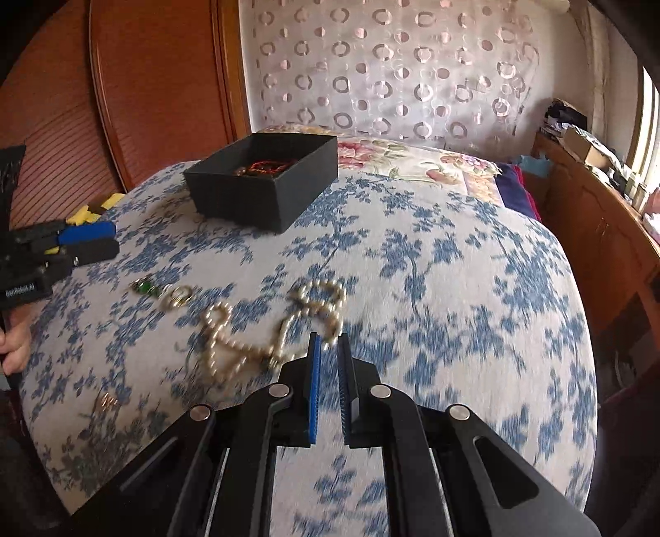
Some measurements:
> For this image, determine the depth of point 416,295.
17.9cm
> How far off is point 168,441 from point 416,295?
17.3cm
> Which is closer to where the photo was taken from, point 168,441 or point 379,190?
Point 168,441
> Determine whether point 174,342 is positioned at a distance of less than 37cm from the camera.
Yes
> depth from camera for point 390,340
15.6cm
